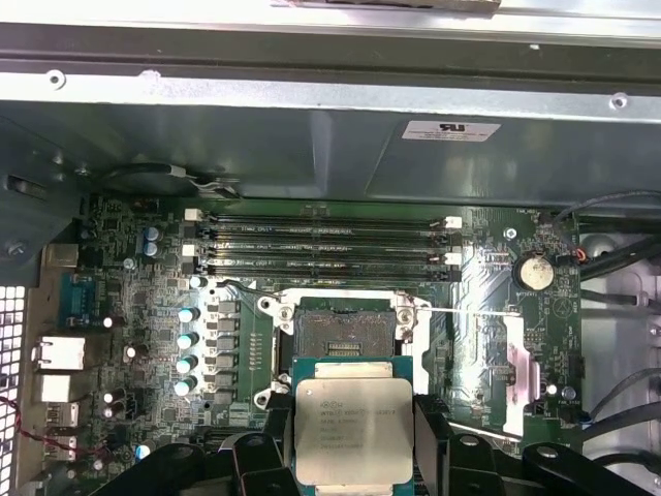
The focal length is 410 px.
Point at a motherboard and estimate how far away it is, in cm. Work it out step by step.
Position in the image: (205, 295)
Endpoints: (85, 345), (579, 345)
Apparent size = 579 - 85 = 494 px
Physical size ~ 28.5 cm
Depth = focal length * physical size / apparent size = 410 * 28.5 / 494 = 23.7 cm
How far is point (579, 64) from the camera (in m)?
0.100
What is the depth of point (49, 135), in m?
0.150
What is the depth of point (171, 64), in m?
0.098
